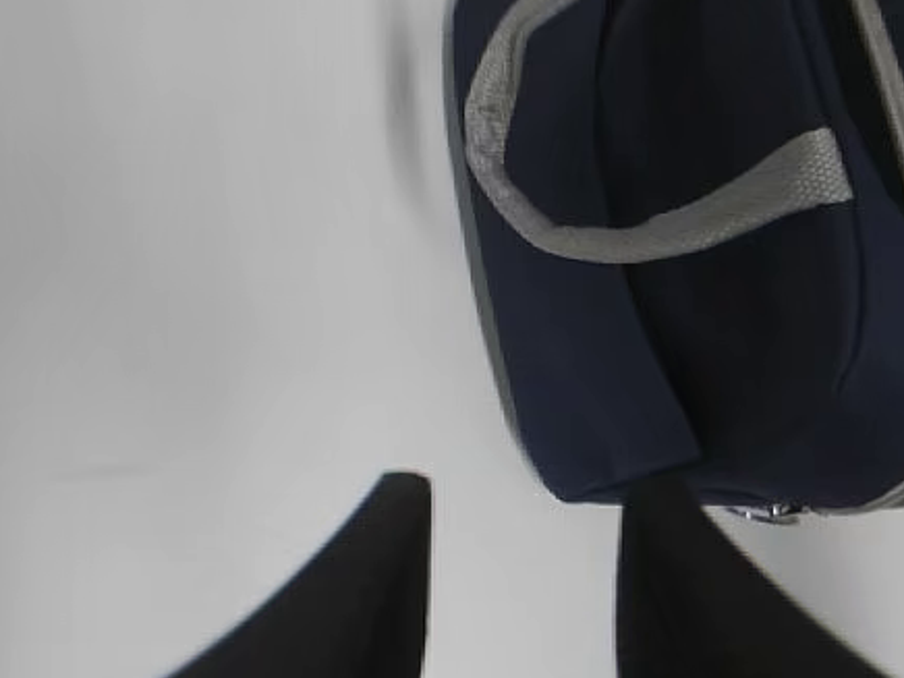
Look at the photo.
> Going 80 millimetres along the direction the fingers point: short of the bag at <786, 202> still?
yes
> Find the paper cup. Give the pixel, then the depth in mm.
paper cup not found
